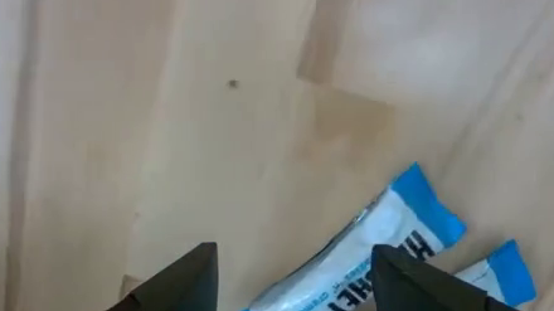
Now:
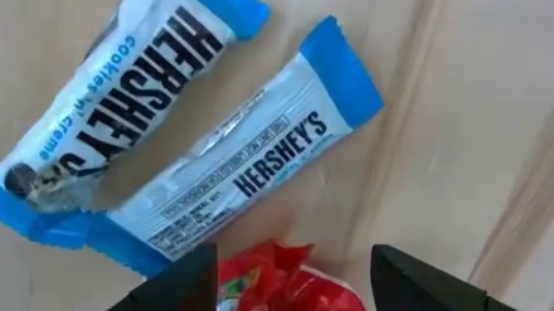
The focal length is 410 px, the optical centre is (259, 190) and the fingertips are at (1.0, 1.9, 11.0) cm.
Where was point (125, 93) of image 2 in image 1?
[364, 280]
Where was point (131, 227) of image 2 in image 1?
out of view
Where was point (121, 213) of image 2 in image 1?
out of view
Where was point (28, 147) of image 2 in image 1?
[289, 304]
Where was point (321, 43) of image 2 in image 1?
[502, 256]
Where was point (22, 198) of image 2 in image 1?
out of view
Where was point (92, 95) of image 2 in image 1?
[346, 281]
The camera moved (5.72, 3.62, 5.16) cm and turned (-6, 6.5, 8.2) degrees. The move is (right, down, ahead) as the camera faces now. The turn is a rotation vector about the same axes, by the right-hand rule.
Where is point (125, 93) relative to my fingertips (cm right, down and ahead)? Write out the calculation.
Match in image 1: (364, 280)
Lens distortion: small
Corrected for the turn = (364, 280) rotated by (6, -6.5, -8.2) degrees = (323, 222)
Shift in x = 323 - 125 = 198 px
Pixels from centre = 323 - 259 = 64 px
Depth = (focal length * move right - pixels from centre * move ahead) / shift = (410 * 5.72 - 64 * 5.16) / 198 = (2345.2 - 330.24) / 198 = 2014.96 / 198 = 10.2 cm
Right of the camera = (x - centre x) * depth / focal length = (125 - 259) * 10.2 / 410 = -3.3 cm
Down from the camera = (y - centre y) * depth / focal length = (93 - 190) * 10.2 / 410 = -2.4 cm
From the fingertips = (right, down, depth) - fingertips = (-3.3, -2.4, 10.2) - (1.0, 1.9, 11.0) = (-4.3, -4.3, -0.8) cm
Between the fingers? no
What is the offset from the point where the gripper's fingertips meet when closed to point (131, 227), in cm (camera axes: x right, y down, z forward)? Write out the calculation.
Match in image 1: out of view, so can't triangulate
Estimated depth ≈ 12.1 cm
Right of the camera = (x - centre x) * depth / focal length = (131 - 259) * 12.1 / 410 = -3.8 cm
Down from the camera = (y - centre y) * depth / focal length = (227 - 190) * 12.1 / 410 = 1.1 cm
From the fingertips = (right, down, depth) - fingertips = (-3.8, 1.1, 12.1) - (1.0, 1.9, 11.0) = (-4.8, -0.8, 1.1) cm
Between the fingers? maybe
